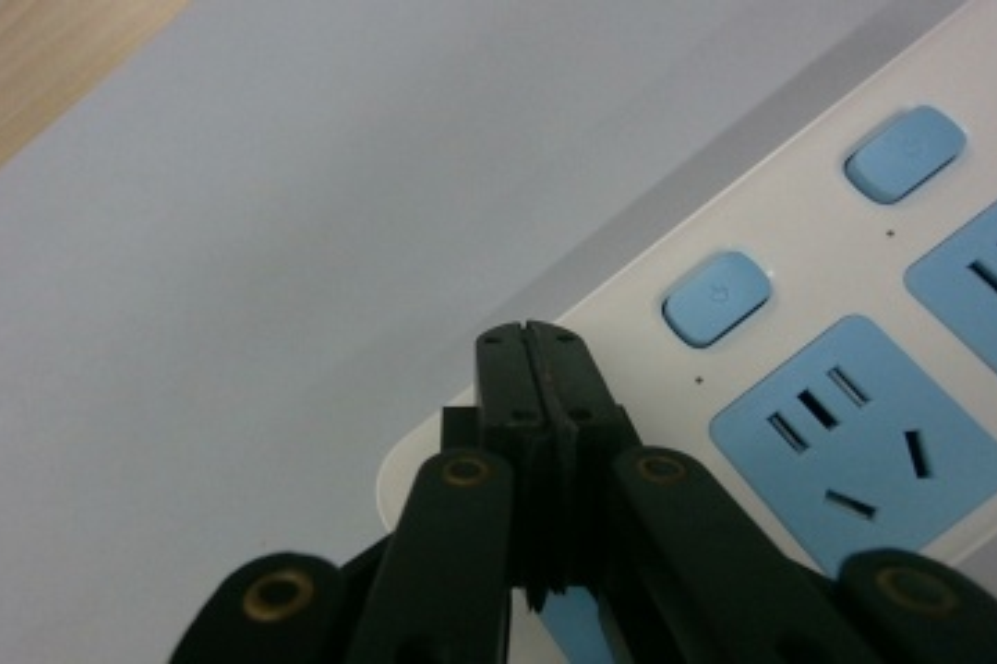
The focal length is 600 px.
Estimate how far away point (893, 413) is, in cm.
9.9
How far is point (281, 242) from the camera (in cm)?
16.6
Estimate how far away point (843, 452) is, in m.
0.099
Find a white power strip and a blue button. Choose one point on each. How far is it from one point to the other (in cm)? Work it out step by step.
White power strip: pixel (829, 244), depth ≈ 10.7 cm
Blue button: pixel (918, 145), depth ≈ 10.6 cm
Offset in the image plane ≈ 2.4 cm
Depth offset = 10.7 − 10.6 = 0.1 cm
Distance = √(offset in the image plane² + depth offset²) = √(2.4² + 0.1²) = 2.4 cm
